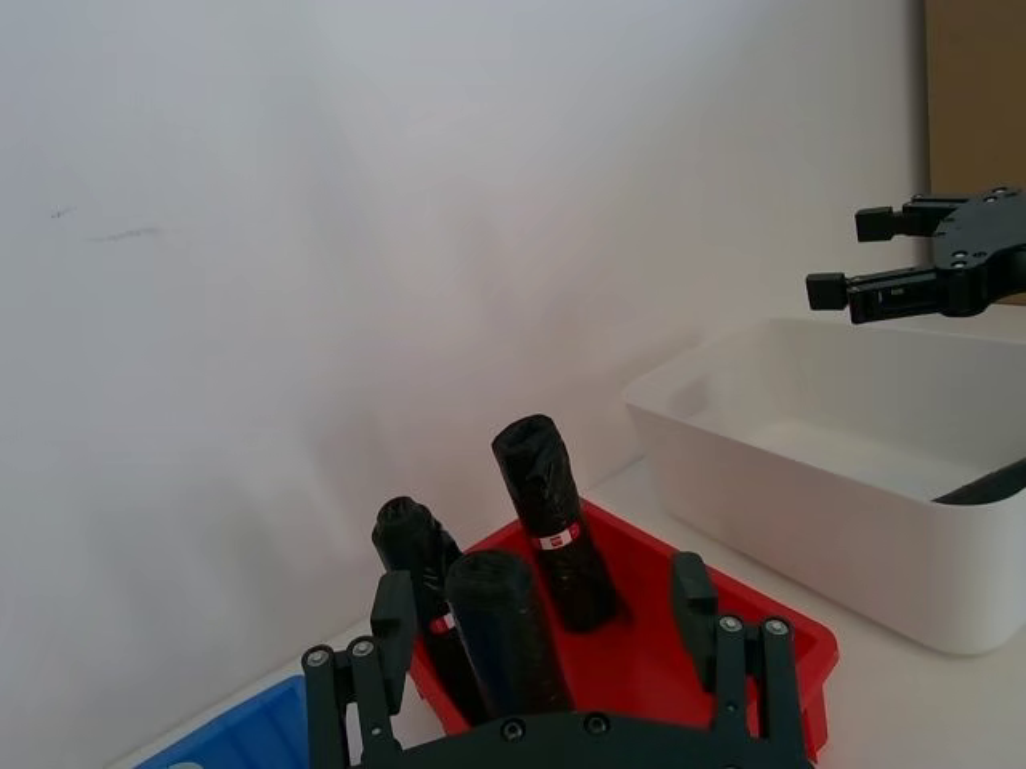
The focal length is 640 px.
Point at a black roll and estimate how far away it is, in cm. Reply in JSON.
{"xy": [529, 449], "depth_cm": 39.5}
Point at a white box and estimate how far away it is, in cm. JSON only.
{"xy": [803, 439], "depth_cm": 59.1}
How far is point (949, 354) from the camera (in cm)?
46.7
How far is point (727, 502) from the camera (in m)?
0.459
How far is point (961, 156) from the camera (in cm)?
71.7
